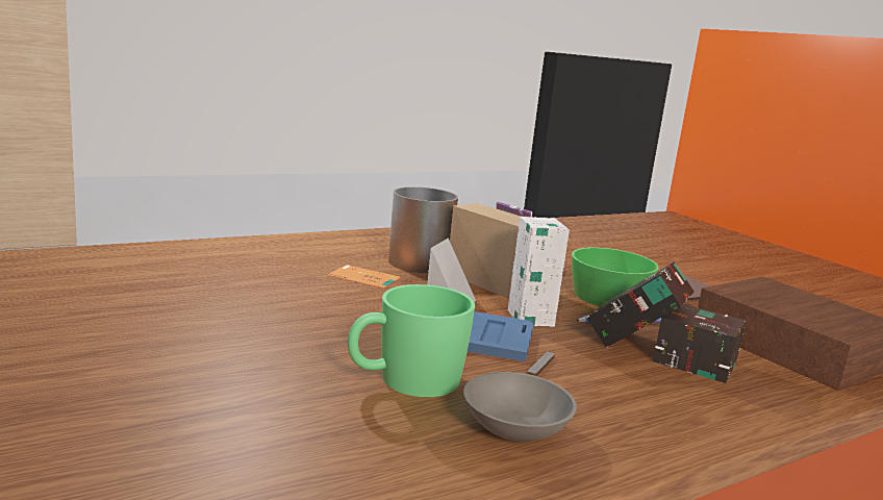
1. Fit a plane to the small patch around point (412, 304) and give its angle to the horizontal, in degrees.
88
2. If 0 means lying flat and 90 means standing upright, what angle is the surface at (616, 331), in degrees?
90
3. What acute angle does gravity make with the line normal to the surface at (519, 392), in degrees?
52
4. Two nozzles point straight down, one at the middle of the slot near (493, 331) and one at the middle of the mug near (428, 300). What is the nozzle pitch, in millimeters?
136
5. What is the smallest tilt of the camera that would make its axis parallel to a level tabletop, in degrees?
16
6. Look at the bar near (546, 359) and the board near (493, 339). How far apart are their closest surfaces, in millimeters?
13
